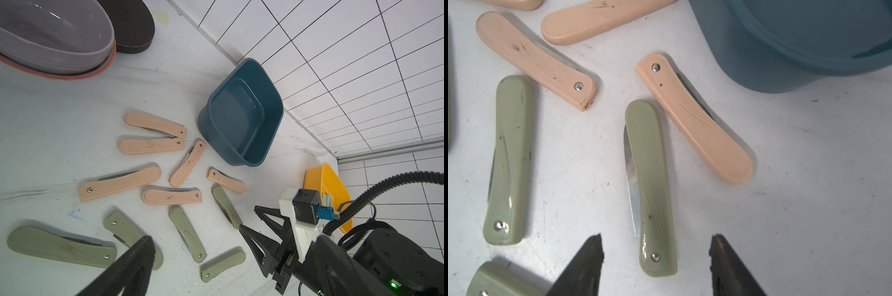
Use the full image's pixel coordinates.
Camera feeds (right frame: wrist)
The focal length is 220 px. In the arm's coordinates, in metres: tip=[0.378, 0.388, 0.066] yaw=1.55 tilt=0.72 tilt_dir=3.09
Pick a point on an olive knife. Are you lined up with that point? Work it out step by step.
Olive knife: at (650, 182)
Going straight down, the gripper lands at: (655, 229)
Gap right in the image: about -0.003 m
Gap up in the image: about 0.025 m
Image right, in the arm's axes = (cos(yaw), sin(yaw)) = (cos(1.55), sin(1.55)) = (0.021, 1.000)
Image up, in the arm's axes = (-sin(yaw), cos(yaw)) = (-1.000, 0.021)
Move = gap right * image right + gap up * image up = -0.003 * (0.021, 1.000) + 0.025 * (-1.000, 0.021) = (-0.025, -0.002) m
New position = tip + move = (0.378, 0.388) + (-0.025, -0.002) = (0.353, 0.386) m
Distance to move = sqrt((-0.025)^2 + (-0.002)^2) = 0.025 m
Lined up (within 0.02 m)? 0.025 >= 0.02, so no
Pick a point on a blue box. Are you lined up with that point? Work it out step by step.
Blue box: at (829, 6)
Going straight down, the gripper lands at: (655, 229)
Gap right in the image: about 0.129 m
Gap up in the image: about 0.144 m
Image right, in the arm's axes = (cos(yaw), sin(yaw)) = (cos(1.55), sin(1.55)) = (0.021, 1.000)
Image up, in the arm's axes = (-sin(yaw), cos(yaw)) = (-1.000, 0.021)
Move = gap right * image right + gap up * image up = 0.129 * (0.021, 1.000) + 0.144 * (-1.000, 0.021) = (-0.141, 0.132) m
New position = tip + move = (0.378, 0.388) + (-0.141, 0.132) = (0.237, 0.520) m
Distance to move = sqrt((-0.141)^2 + 0.132^2) = 0.193 m
Lined up (within 0.02 m)? 0.193 >= 0.02, so no
